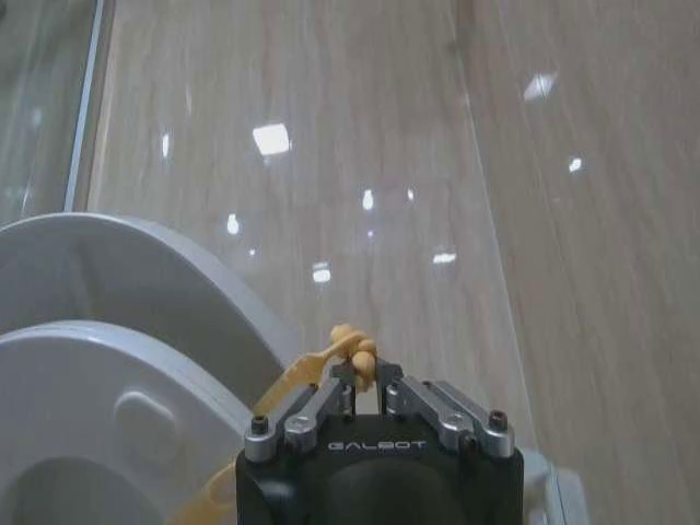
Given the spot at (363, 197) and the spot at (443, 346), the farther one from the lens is the spot at (363, 197).
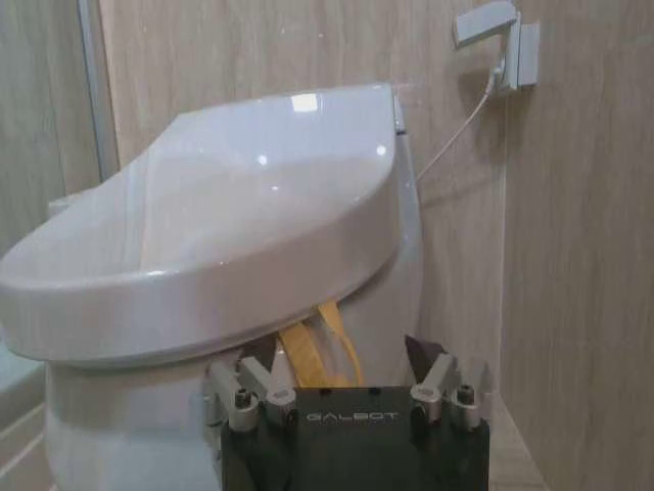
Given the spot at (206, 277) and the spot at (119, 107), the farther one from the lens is the spot at (119, 107).
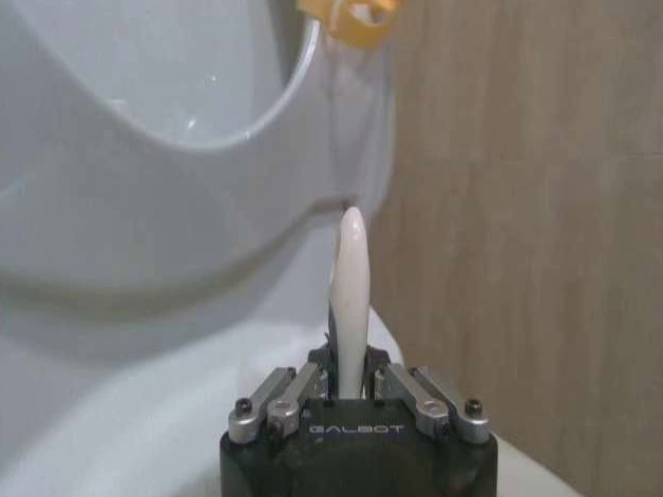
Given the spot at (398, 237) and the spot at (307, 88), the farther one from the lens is the spot at (398, 237).
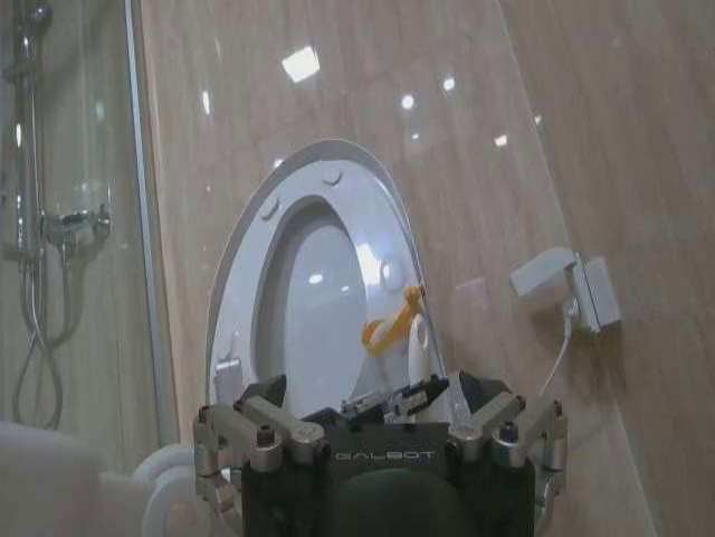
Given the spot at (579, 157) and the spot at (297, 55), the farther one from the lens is the spot at (297, 55).
